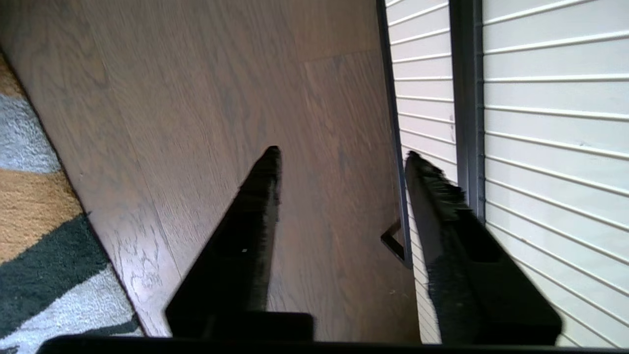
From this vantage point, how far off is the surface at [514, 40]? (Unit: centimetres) 22.0
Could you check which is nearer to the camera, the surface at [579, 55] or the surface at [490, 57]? surface at [579, 55]
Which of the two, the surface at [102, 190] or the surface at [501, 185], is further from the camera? surface at [102, 190]
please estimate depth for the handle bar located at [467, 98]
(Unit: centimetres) 26.4
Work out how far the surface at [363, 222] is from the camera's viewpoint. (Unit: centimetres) 59.0
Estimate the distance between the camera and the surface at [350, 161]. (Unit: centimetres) 54.8
